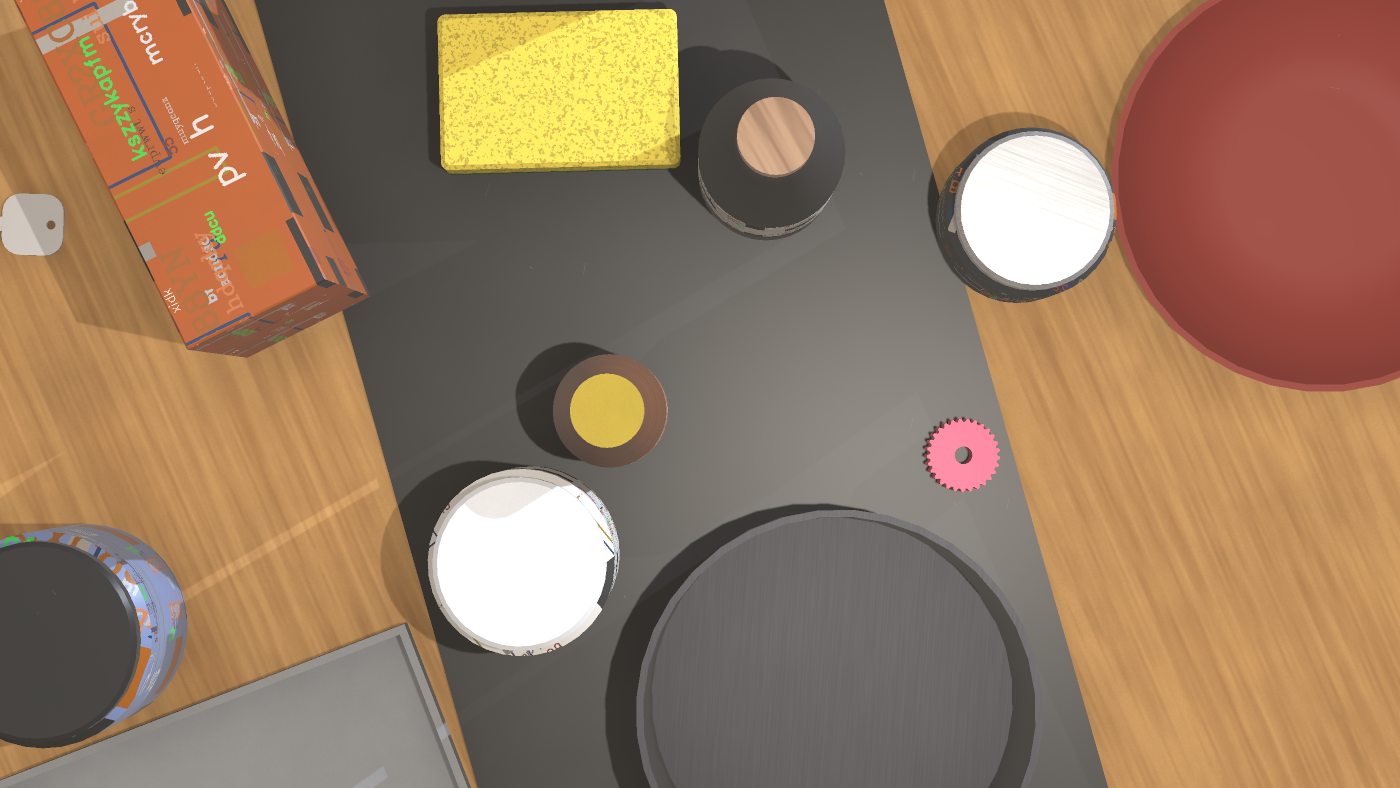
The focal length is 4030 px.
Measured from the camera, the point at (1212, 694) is 1.8 meters away.
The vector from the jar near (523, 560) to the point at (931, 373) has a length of 0.2 meters.
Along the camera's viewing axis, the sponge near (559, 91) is 1.7 meters out.
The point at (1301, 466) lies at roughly 1.8 meters from the camera.
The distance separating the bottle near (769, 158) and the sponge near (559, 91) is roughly 0.2 meters.
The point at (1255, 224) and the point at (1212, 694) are 0.2 meters apart.
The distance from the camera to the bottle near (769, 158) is 1.5 meters.
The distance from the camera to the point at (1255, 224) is 1.8 meters.
